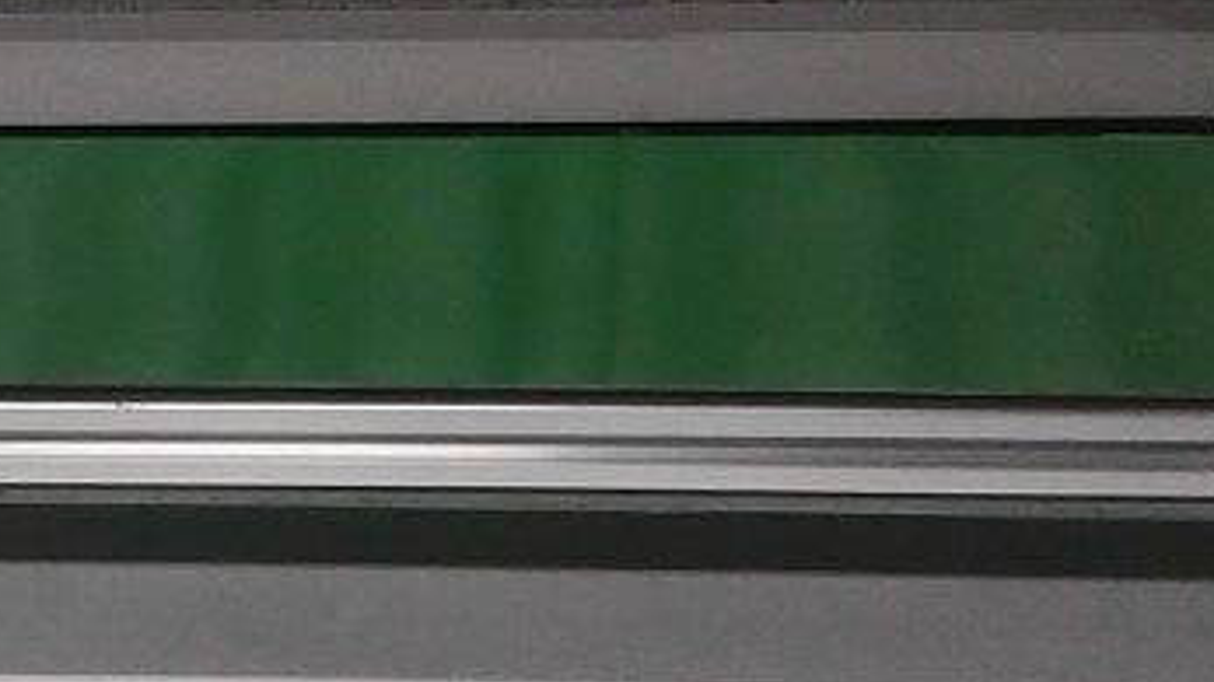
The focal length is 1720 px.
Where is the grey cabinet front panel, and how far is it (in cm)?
(753, 68), 67.9 cm
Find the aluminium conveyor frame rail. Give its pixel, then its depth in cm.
(662, 449), 36.0 cm
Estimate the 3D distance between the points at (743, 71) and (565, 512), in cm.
30.1
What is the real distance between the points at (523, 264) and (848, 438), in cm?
9.2
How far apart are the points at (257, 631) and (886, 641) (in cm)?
14.2
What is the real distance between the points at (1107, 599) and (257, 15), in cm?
40.2
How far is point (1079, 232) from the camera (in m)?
0.422
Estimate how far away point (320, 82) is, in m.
0.695
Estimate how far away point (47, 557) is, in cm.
42.2
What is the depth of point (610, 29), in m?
0.677
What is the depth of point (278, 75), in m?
0.693
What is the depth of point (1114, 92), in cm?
68.2
